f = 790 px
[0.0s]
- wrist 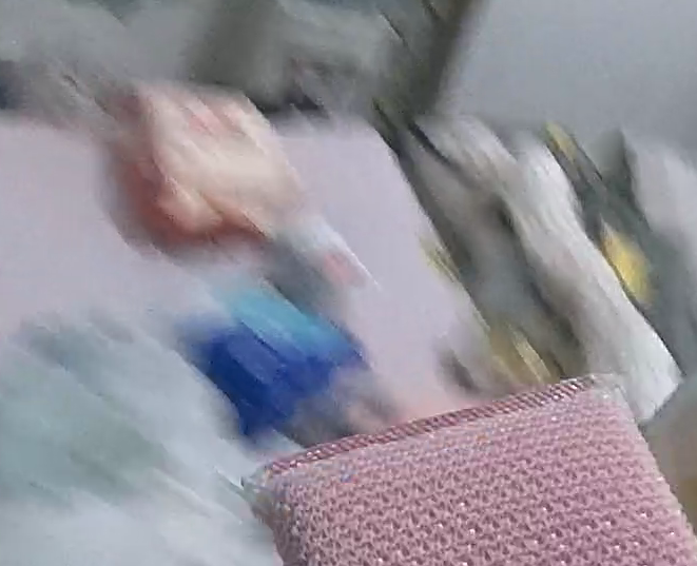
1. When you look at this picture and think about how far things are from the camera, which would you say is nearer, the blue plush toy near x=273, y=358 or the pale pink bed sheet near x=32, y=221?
the blue plush toy
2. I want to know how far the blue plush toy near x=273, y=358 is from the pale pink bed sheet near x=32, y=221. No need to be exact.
0.25m
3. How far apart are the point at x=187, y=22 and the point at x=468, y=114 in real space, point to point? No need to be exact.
0.77m
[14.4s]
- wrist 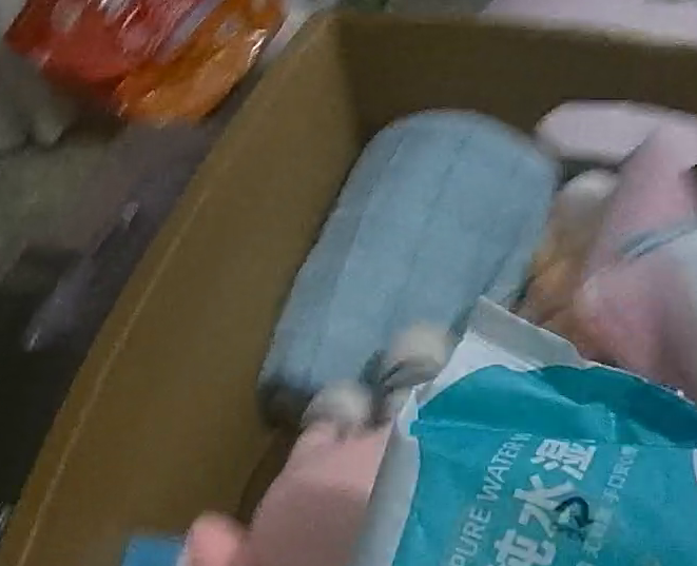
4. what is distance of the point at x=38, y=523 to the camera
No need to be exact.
0.20m
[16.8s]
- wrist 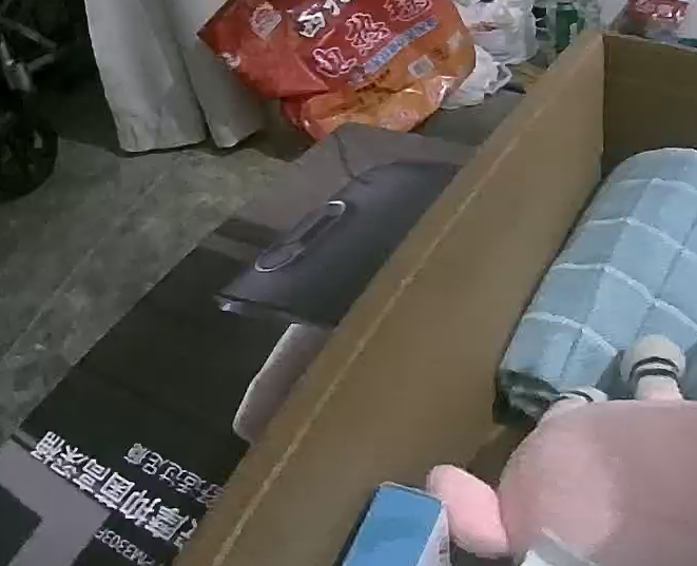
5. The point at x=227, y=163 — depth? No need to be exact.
1.49m
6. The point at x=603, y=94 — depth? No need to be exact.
0.37m
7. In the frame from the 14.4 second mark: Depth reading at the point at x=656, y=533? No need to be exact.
0.11m
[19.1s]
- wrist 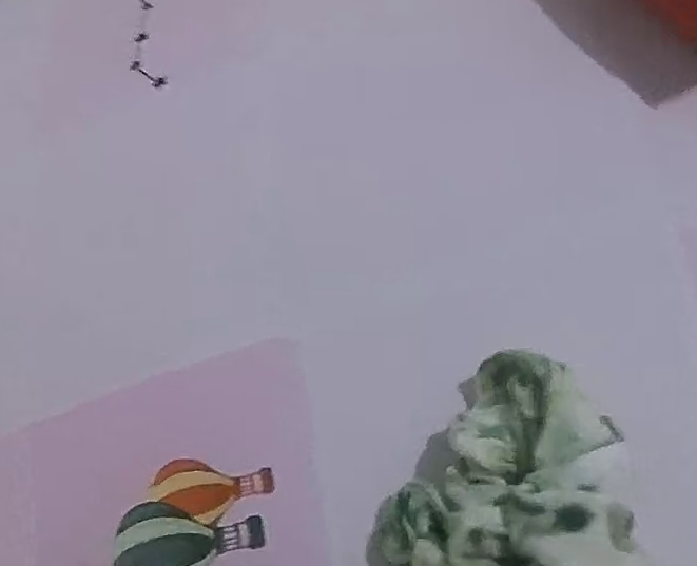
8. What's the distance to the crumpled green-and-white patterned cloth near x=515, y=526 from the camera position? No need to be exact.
0.12m
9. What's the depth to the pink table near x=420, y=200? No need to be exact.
0.21m
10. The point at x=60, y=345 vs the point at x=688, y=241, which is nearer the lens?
the point at x=688, y=241
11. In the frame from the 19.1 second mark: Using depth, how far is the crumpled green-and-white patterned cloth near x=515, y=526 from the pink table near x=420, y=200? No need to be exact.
0.10m
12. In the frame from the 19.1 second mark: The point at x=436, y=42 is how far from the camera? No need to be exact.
0.23m
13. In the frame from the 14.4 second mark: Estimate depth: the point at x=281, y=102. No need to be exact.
0.33m
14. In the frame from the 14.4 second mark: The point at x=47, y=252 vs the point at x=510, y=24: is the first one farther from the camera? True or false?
true
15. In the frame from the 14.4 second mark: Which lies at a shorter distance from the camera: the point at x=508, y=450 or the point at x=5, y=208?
the point at x=508, y=450
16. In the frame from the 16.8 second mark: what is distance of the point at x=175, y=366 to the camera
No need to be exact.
0.47m
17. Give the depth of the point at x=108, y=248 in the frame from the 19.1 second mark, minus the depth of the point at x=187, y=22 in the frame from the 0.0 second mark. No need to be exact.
-1.54m
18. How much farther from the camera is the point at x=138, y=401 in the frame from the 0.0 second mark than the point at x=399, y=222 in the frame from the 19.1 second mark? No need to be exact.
0.06m
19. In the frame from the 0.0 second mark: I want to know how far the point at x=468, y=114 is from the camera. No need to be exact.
2.06m
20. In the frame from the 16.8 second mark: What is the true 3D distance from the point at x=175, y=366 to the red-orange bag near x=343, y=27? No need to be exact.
1.01m
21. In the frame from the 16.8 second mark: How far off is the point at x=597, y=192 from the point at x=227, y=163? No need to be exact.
1.18m
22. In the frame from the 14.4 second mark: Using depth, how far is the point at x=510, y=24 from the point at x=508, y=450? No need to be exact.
0.25m
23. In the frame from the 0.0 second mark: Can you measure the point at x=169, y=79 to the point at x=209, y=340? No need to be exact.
1.60m
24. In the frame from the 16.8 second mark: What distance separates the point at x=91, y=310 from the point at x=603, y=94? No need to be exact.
1.04m
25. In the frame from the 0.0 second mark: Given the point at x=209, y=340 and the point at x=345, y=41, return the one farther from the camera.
the point at x=345, y=41
